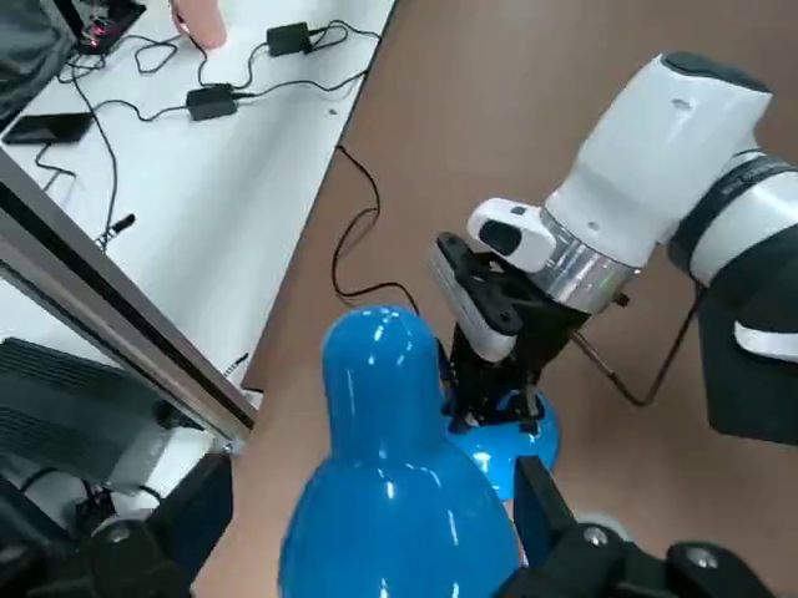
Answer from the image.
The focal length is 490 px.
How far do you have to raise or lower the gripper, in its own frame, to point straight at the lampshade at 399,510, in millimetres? 27 millimetres down.
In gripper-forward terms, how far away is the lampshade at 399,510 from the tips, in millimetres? 17 millimetres.
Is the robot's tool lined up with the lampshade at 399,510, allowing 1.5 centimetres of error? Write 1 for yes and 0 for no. 0
